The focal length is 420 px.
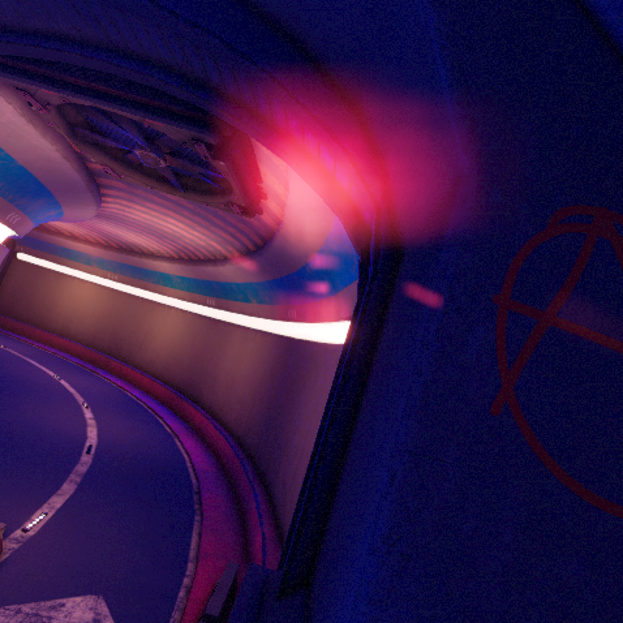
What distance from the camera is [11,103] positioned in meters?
11.2

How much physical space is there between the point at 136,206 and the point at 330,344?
14461 millimetres

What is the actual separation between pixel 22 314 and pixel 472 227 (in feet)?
180

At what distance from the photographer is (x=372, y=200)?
5.39 meters

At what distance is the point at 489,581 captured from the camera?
8.03 ft

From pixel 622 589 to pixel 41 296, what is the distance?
54.5 metres

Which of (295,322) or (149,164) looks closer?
(149,164)

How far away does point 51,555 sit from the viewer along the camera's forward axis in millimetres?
11928

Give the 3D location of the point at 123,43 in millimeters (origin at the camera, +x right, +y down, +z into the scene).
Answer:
(-3646, -5213, 7753)

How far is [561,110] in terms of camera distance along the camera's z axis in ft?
9.10

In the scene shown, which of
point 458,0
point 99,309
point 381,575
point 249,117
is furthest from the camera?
point 99,309

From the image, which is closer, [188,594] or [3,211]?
[188,594]

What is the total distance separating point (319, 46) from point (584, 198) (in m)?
4.07

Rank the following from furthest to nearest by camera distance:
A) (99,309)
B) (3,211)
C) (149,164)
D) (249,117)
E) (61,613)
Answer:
1. (99,309)
2. (3,211)
3. (149,164)
4. (61,613)
5. (249,117)

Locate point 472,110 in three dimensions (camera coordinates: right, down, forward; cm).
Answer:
(113, -142, 279)

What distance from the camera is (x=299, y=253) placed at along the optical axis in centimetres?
1572

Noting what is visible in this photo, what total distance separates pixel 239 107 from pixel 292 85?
2.66 m

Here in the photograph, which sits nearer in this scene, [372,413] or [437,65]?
[437,65]

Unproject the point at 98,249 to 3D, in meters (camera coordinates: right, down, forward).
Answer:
(-21.41, -6.40, 42.14)

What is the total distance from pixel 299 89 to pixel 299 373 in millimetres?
14492

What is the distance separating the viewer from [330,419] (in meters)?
5.08

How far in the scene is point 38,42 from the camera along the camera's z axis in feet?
26.9

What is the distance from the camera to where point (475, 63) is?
2.84 meters
